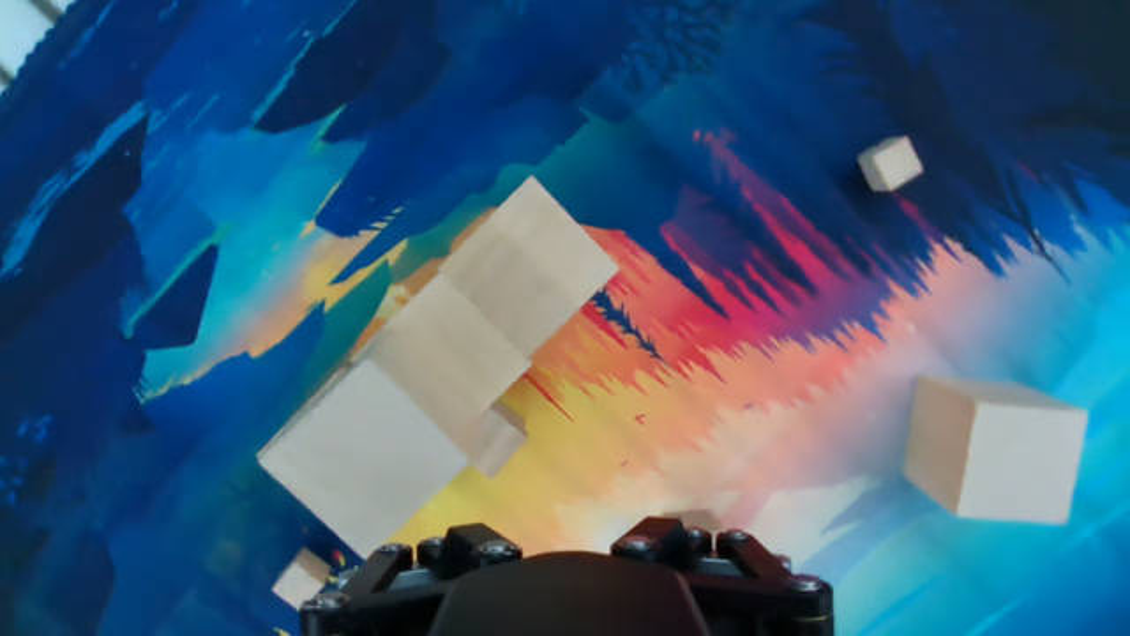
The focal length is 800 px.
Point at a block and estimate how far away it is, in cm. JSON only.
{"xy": [994, 444], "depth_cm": 39.2}
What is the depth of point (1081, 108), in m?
0.425
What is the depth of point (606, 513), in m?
0.449
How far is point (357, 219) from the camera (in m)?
0.409
